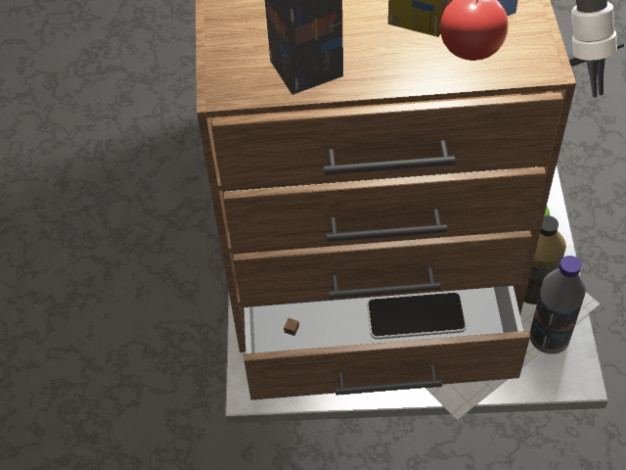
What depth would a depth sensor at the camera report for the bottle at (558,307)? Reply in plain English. From where the picture was taken, the bottle at (558,307) is about 1.54 m away.
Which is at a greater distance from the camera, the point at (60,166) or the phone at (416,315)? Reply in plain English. Measured from the camera, the farther of the point at (60,166) and the phone at (416,315) is the point at (60,166).
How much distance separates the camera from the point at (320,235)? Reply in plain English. Relative to the camera, the point at (320,235) sits at a depth of 1.41 m.
